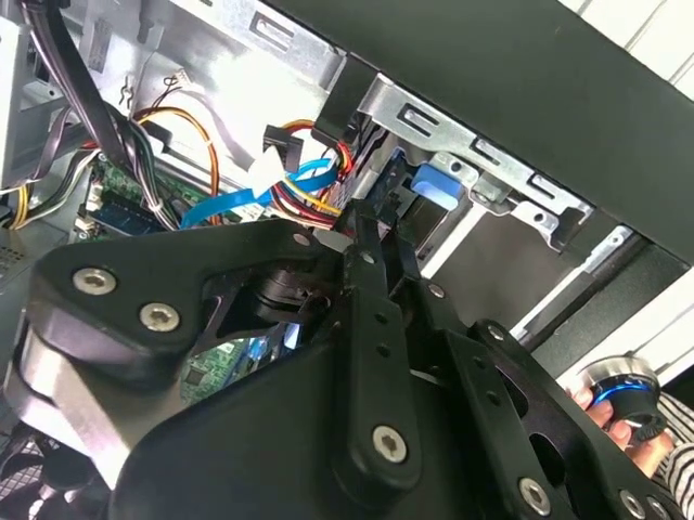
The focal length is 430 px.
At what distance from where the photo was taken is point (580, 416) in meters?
0.097

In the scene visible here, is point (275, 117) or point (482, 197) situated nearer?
point (482, 197)

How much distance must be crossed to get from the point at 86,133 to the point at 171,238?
227 millimetres

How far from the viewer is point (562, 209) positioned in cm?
13.8

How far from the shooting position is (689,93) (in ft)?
0.916

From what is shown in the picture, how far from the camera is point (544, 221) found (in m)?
0.151

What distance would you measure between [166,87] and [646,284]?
0.287 m

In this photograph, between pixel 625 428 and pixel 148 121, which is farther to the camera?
pixel 625 428

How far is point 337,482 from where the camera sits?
0.201 feet

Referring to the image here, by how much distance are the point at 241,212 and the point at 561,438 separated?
0.715 feet

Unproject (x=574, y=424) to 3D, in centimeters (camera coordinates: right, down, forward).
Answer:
(5.0, 3.7, 9.4)

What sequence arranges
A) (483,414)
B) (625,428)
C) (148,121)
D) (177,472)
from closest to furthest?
(177,472)
(483,414)
(148,121)
(625,428)

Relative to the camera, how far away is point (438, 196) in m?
0.145

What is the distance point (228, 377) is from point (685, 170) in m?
0.383

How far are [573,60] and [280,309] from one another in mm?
99

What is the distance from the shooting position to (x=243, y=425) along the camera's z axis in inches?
2.49

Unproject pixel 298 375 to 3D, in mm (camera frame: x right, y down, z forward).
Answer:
(-8, 21, 76)

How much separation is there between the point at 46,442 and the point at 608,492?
40.8 cm

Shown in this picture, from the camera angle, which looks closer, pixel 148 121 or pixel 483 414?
pixel 483 414

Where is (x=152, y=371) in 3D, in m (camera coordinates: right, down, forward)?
(-0.029, 0.017, 0.065)

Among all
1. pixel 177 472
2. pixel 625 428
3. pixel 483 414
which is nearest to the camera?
pixel 177 472

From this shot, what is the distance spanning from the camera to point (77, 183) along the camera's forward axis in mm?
316

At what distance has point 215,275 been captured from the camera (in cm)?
8.5
